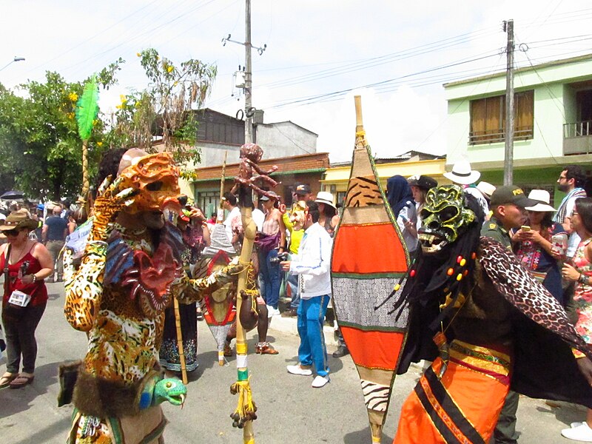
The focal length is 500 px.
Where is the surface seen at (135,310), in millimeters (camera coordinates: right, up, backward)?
(-760, -419, -2361)

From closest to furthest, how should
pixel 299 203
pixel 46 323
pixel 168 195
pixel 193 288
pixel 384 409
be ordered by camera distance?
pixel 168 195
pixel 193 288
pixel 384 409
pixel 299 203
pixel 46 323

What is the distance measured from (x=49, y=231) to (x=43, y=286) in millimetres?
6817

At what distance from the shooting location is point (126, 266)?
216 cm

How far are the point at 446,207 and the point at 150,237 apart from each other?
1.50m

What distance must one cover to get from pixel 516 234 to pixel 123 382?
3449 mm

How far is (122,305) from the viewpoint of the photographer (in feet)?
7.62

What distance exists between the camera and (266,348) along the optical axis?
647 centimetres

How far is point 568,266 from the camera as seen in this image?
4230mm

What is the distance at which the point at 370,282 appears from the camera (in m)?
3.61

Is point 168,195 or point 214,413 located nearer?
point 168,195

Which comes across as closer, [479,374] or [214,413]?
[479,374]

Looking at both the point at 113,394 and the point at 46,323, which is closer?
the point at 113,394

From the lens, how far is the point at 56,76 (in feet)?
35.8

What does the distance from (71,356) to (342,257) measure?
451 centimetres

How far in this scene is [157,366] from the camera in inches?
102

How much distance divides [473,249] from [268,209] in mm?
6094

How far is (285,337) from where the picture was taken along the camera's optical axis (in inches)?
288

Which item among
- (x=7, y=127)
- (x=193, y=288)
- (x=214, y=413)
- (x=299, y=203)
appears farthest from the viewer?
(x=7, y=127)

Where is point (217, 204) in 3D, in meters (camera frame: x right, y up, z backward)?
(-4.11, 0.91, -25.97)

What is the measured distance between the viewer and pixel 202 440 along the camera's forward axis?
418cm

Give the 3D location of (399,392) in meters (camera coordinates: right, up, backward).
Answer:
(1.06, -1.74, -5.09)

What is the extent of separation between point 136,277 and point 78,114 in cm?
189
